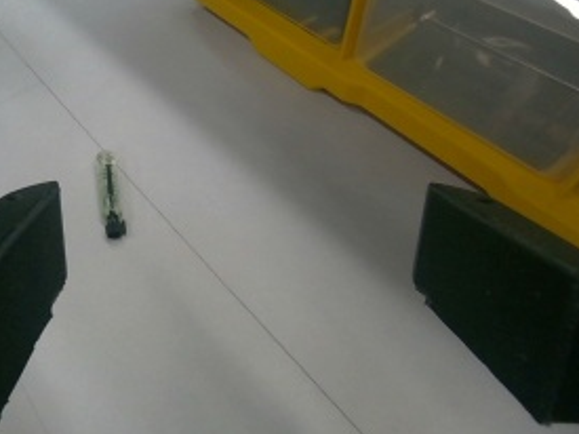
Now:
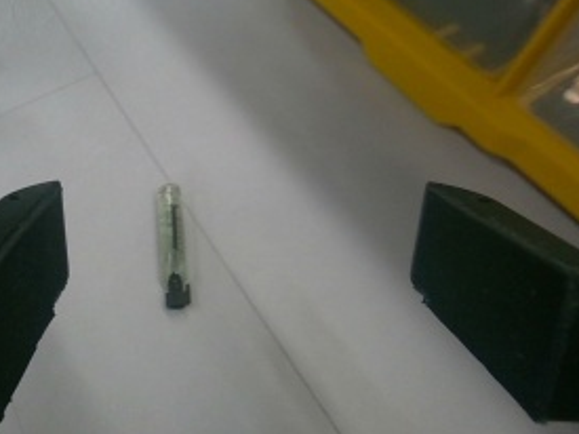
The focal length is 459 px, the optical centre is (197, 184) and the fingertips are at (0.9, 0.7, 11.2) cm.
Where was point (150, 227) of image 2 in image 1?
[91, 185]
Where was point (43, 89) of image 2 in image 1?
out of view
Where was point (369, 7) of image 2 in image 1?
[252, 11]
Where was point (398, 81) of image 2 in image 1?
[280, 63]
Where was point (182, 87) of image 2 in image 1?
[111, 85]
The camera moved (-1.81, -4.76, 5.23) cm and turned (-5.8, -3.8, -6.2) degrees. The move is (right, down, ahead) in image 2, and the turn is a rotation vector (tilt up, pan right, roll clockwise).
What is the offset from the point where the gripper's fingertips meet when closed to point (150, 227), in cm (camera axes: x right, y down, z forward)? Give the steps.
Same point in image 1: (91, 185)
Lens distortion: small
With the camera's turn undone = (91, 185) rotated by (5.8, 3.8, 6.2) degrees = (125, 129)
Parallax in y = 129 − 227 = -98 px
Pixels from centre = 129 − 184 = -55 px
Depth = (focal length × move down − pixels from centre × move ahead) ÷ parallax = (459 × (-4.76) − (-55) × 5.23) ÷ (-98) = (-2184.84 − (-287.65)) ÷ (-98) = -1897.19 ÷ (-98) = 19.4 cm
Right of the camera = (x − centre x) × depth ÷ focal length = (150 − 197) × 19.4 ÷ 459 = -2.0 cm
Down from the camera = (y − centre y) × depth ÷ focal length = (227 − 184) × 19.4 ÷ 459 = 1.8 cm
Offset = (right, down, depth) − fingertips = (-2.0, 1.8, 19.4) − (0.9, 0.7, 11.2) = (-2.9, 1.1, 8.2) cm
Would the fingertips close on that exact spot? no
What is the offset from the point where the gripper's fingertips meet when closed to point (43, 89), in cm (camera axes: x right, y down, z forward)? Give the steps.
Same point in image 1: out of view, so can't triangulate
Depth by eye ≈ 23.9 cm
Right of the camera = (x − centre x) × depth ÷ focal length = (43 − 197) × 23.9 ÷ 459 = -8.0 cm
Down from the camera = (y − centre y) × depth ÷ focal length = (89 − 184) × 23.9 ÷ 459 = -4.9 cm
Offset = (right, down, depth) − fingertips = (-8.0, -4.9, 23.9) − (0.9, 0.7, 11.2) = (-8.9, -5.6, 12.7) cm
Would the fingertips close on that exact spot? no
